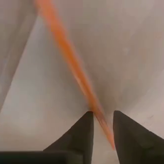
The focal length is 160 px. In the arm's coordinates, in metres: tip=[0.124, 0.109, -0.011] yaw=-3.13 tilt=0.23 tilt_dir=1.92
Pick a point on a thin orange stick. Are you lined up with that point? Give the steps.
Thin orange stick: at (72, 64)
Spot straight below the gripper: (103, 114)
Offset right in the image ≈ -0.020 m
Offset up in the image ≈ 0.038 m
Image right, in the arm's axes = (cos(yaw), sin(yaw)) = (cos(-3.13), sin(-3.13)) = (-1.000, -0.012)
Image up, in the arm's axes = (-sin(yaw), cos(yaw)) = (0.012, -1.000)
Move = offset right * image right + offset up * image up = -0.020 * (-1.000, -0.012) + 0.038 * (0.012, -1.000) = (0.020, -0.038) m
New position = tip + move = (0.124, 0.109) + (0.020, -0.038) = (0.144, 0.071) m
Distance to move = sqrt(0.020^2 + (-0.038)^2) = 0.043 m
Lined up (within 0.02 m)? 0.043 >= 0.02, so no
